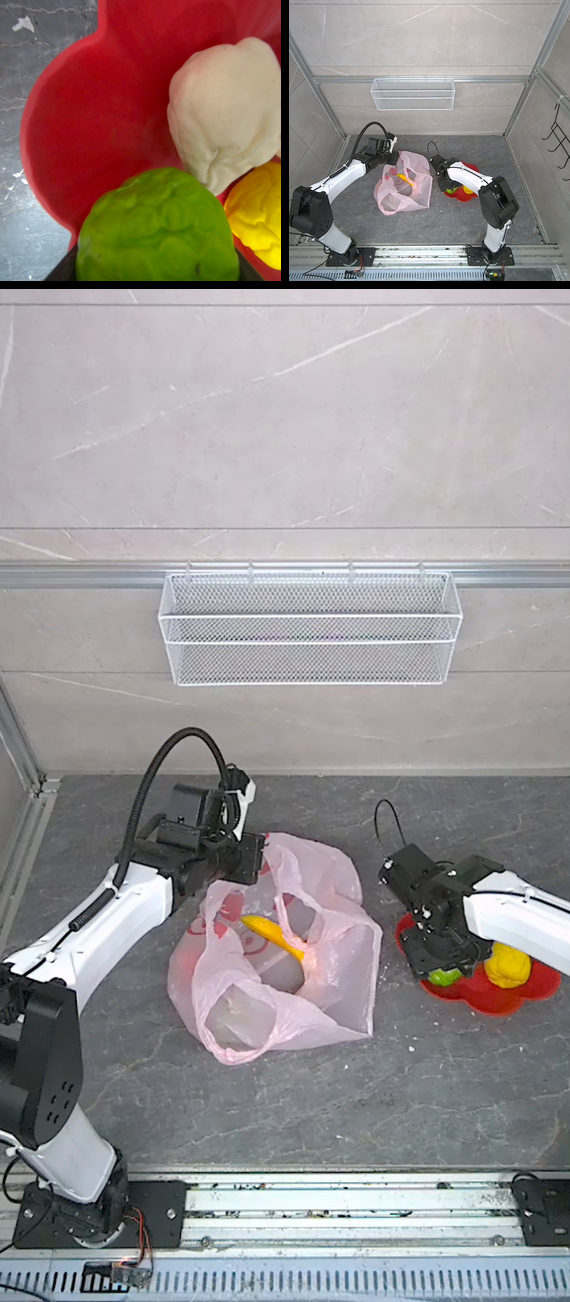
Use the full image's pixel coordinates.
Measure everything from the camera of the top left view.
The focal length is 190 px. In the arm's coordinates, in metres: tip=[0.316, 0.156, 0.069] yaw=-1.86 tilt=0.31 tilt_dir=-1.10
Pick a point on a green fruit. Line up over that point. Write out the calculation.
Green fruit: pixel (156, 236)
Going straight down, the gripper lands at: (137, 189)
Gap right in the image ~ -0.004 m
Gap up in the image ~ 0.024 m, ignoring height (the point only appears below the landing spot because of the viewpoint)
Image right, in the arm's axes = (cos(yaw), sin(yaw)) = (cos(-1.86), sin(-1.86)) = (-0.285, -0.958)
Image up, in the arm's axes = (-sin(yaw), cos(yaw)) = (0.958, -0.285)
Move = gap right * image right + gap up * image up = -0.004 * (-0.285, -0.958) + 0.024 * (0.958, -0.285) = (0.024, -0.003) m
Goal = tip + move = (0.316, 0.156) + (0.024, -0.003) = (0.340, 0.153) m
Distance to move = sqrt(0.024**2 + (-0.003)**2) = 0.024 m
Already lined up (within 0.02 m)? 0.024 >= 0.02, so no
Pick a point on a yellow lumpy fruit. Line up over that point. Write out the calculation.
Yellow lumpy fruit: pixel (279, 216)
Going straight down, the gripper lands at: (137, 189)
Gap right in the image ~ 0.085 m
Gap up in the image ~ -0.001 m
Image right, in the arm's axes = (cos(yaw), sin(yaw)) = (cos(-1.86), sin(-1.86)) = (-0.285, -0.958)
Image up, in the arm's axes = (-sin(yaw), cos(yaw)) = (0.958, -0.285)
Move = gap right * image right + gap up * image up = 0.085 * (-0.285, -0.958) + (-0.001) * (0.958, -0.285) = (-0.025, -0.081) m
Goal = tip + move = (0.316, 0.156) + (-0.025, -0.081) = (0.291, 0.075) m
Distance to move = sqrt((-0.025)**2 + (-0.081)**2) = 0.085 m
Already lined up (within 0.02 m)? 0.085 >= 0.02, so no
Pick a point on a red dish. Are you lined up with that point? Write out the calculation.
Red dish: pixel (63, 121)
Going straight down, the gripper lands at: (137, 189)
Gap right in the image ~ -0.040 m
Gap up in the image ~ 0.060 m
Image right, in the arm's axes = (cos(yaw), sin(yaw)) = (cos(-1.86), sin(-1.86)) = (-0.285, -0.958)
Image up, in the arm's axes = (-sin(yaw), cos(yaw)) = (0.958, -0.285)
Move = gap right * image right + gap up * image up = -0.040 * (-0.285, -0.958) + 0.060 * (0.958, -0.285) = (0.069, 0.021) m
Goal = tip + move = (0.316, 0.156) + (0.069, 0.021) = (0.385, 0.177) m
Distance to move = sqrt(0.069**2 + 0.021**2) = 0.072 m
Lined up (within 0.02 m)? 0.072 >= 0.02, so no
